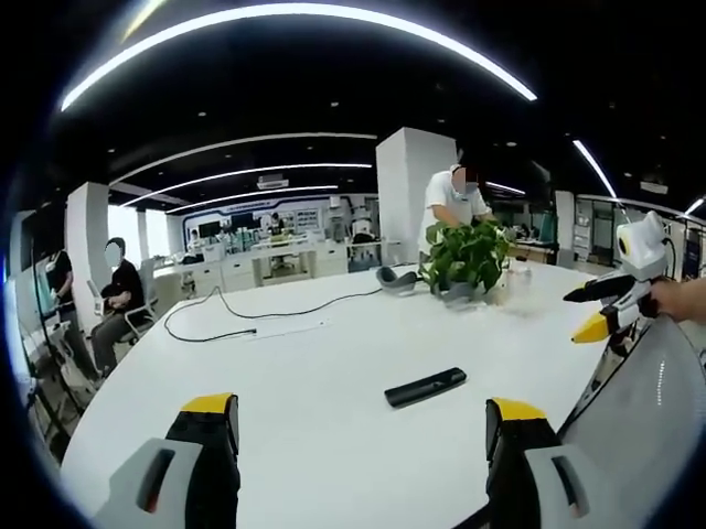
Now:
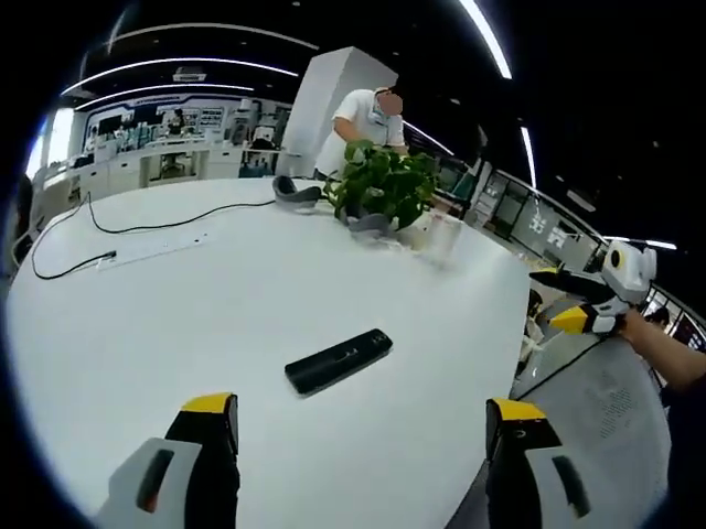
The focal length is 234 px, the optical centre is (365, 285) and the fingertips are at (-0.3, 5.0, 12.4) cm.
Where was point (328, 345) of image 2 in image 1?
[419, 378]
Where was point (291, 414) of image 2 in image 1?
[384, 423]
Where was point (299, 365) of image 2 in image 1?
[395, 390]
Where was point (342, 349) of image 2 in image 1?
[428, 381]
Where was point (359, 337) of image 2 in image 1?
[442, 373]
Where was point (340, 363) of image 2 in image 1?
[426, 388]
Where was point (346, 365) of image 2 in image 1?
[429, 390]
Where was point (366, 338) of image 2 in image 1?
[447, 374]
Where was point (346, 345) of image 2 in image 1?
[432, 378]
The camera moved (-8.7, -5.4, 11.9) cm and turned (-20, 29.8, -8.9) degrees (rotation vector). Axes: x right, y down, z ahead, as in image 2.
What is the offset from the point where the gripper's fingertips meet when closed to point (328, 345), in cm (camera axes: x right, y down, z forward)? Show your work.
Match in image 1: (419, 378)
Lens distortion: too large to triangulate
Depth by eye ≈ 29.4 cm
Right of the camera ≈ -4.8 cm
Down from the camera ≈ 7.8 cm
From the fingertips = (right, down, depth) - fingertips = (-4.8, 7.8, 29.4) - (-0.3, 5.0, 12.4) = (-4.5, 2.8, 17.0) cm
Between the fingers? no
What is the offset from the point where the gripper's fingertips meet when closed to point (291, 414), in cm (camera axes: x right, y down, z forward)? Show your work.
Match in image 1: (384, 423)
Lens distortion: significant, but it mostly cancels in the depth
Corrected for the turn = (384, 423) rotated by (20, -29.8, 8.9) degrees = (244, 328)
Shift in y = 328 - 414 = -86 px
Pixels from centre = 328 - 285 = 43 px
Depth = (focal length * move down - pixels from centre * move ahead) / shift = (234 * (-5.4) - 43 * 11.9) / (-86) = (-1263.6 - 511.7) / (-86) = -1775.3 / (-86) = 20.6 cm
Right of the camera ≈ -7.7 cm
Down from the camera ≈ 13.3 cm
From the fingertips = (right, down, depth) - fingertips = (-7.7, 13.3, 20.6) - (-0.3, 5.0, 12.4) = (-7.4, 8.3, 8.2) cm
Between the fingers? no
